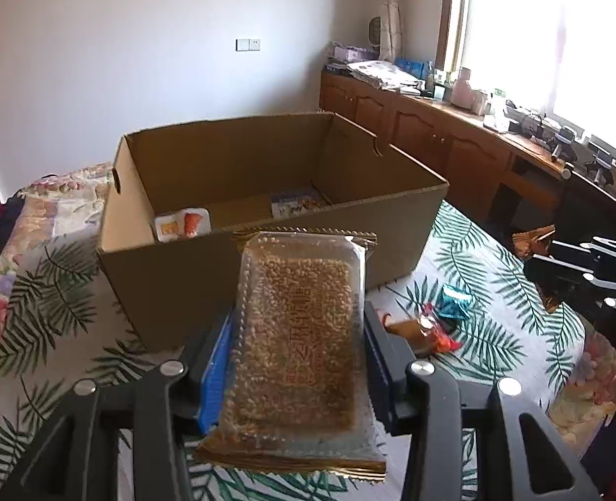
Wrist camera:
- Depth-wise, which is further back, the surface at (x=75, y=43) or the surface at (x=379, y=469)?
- the surface at (x=75, y=43)
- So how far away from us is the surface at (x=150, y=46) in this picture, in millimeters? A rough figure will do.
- 1364 millimetres
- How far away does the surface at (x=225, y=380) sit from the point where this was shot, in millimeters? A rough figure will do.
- 91 millimetres
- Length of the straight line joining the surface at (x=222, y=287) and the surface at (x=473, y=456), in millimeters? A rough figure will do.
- 251 millimetres
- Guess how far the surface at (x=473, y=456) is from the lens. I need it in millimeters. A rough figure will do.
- 183 millimetres
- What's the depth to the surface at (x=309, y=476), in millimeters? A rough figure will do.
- 176 millimetres
